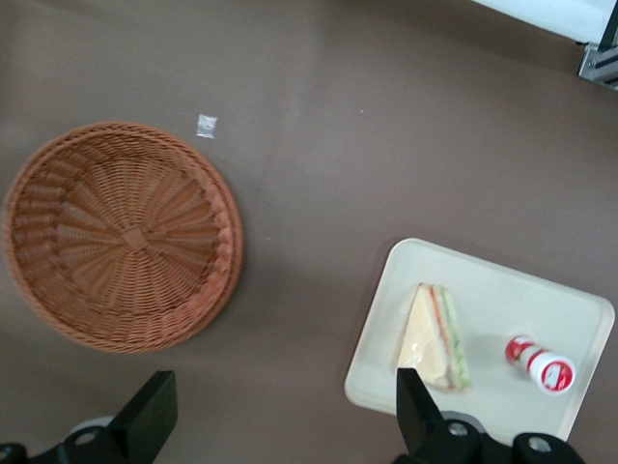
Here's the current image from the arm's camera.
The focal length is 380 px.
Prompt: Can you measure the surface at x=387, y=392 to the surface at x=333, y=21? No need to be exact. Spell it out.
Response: fifty-five centimetres

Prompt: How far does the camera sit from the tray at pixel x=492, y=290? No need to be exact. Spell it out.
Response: fifty-seven centimetres

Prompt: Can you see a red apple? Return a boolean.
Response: false

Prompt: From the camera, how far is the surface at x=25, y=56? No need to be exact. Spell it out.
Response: forty-nine centimetres

